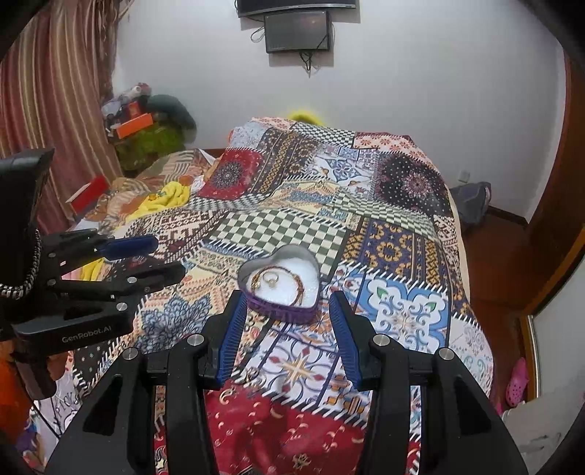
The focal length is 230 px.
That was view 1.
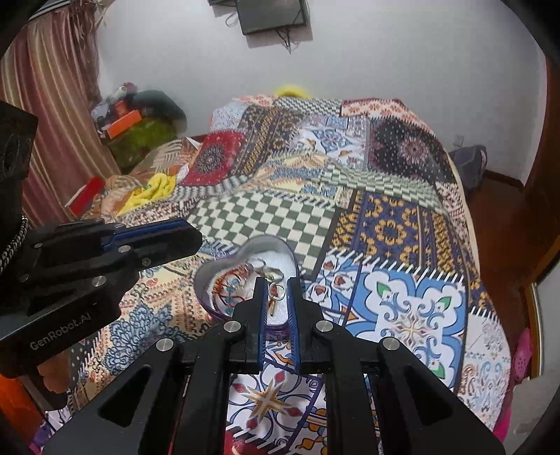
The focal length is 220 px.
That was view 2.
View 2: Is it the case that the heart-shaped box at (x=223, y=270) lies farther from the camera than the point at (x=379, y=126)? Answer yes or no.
no
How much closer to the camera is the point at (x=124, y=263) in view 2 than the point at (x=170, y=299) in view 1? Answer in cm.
19.1
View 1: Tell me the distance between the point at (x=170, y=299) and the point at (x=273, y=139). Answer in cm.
60.7
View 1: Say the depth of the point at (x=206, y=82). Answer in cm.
130.9
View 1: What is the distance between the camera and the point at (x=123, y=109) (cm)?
112.5
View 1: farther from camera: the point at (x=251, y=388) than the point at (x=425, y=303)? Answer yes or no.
no
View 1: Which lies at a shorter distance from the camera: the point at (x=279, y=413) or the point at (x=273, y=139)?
point at (x=279, y=413)
